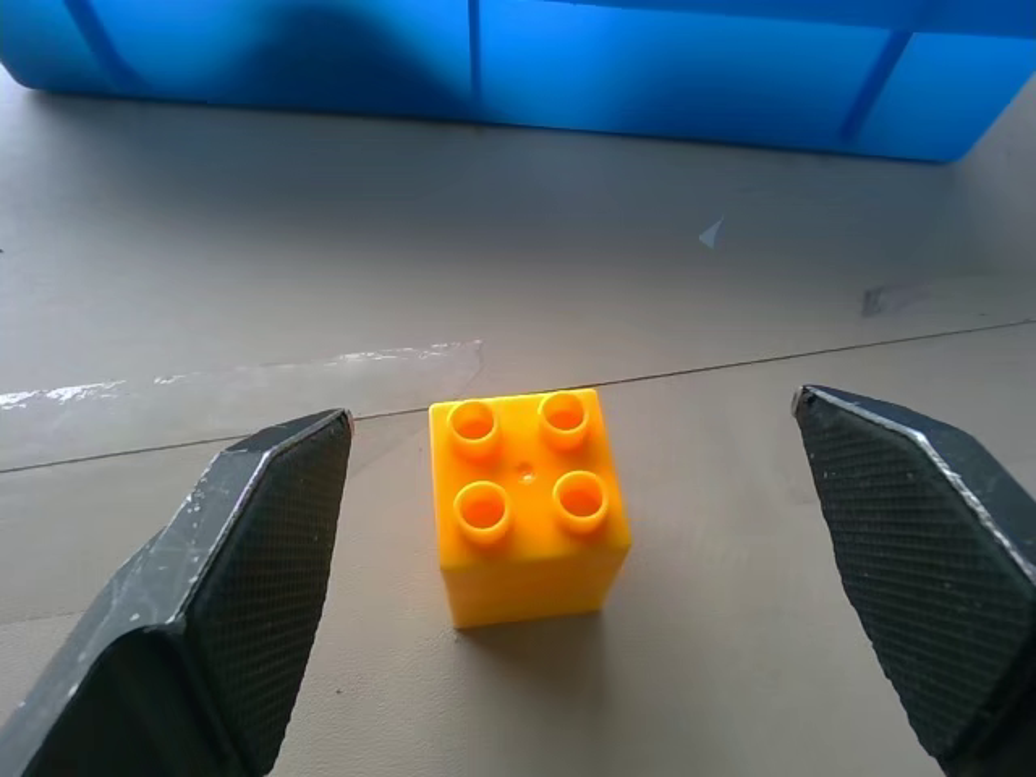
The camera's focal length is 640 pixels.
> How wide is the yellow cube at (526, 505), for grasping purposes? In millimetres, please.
30
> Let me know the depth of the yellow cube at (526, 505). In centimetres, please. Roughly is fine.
10
